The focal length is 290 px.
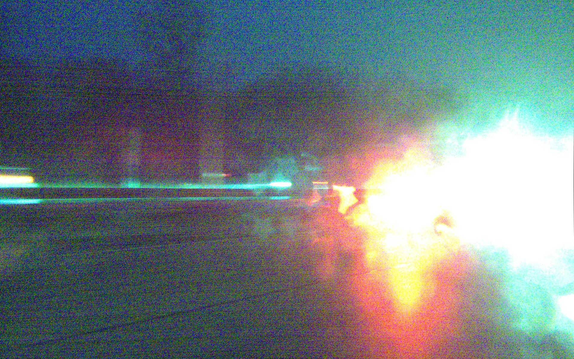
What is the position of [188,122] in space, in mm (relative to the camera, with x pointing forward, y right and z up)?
(30950, -10631, 5989)

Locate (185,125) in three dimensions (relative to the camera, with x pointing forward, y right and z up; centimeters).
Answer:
(3105, -1090, 573)

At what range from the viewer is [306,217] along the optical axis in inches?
403

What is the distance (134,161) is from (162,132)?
962cm

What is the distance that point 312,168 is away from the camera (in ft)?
112

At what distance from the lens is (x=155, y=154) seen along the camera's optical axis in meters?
26.3

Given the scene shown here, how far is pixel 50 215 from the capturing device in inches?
277

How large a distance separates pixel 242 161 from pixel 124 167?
11893mm

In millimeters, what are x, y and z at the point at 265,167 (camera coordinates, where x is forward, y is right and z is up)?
(32672, -2581, 1474)

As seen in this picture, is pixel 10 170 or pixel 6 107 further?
pixel 6 107

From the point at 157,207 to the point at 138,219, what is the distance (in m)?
0.55

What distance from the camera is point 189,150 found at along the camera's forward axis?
32909 millimetres

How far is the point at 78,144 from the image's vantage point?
73.2ft

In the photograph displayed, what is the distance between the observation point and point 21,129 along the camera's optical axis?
68.9ft

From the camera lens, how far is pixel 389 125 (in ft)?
44.1

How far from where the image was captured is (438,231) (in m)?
8.74

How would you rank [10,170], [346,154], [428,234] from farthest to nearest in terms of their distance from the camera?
[346,154], [10,170], [428,234]

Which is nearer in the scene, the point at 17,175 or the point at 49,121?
the point at 17,175

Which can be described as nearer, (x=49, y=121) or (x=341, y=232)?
(x=341, y=232)

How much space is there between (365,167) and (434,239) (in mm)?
46258

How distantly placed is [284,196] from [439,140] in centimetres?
3549

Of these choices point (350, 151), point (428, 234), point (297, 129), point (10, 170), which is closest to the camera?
point (428, 234)

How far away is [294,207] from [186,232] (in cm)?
412
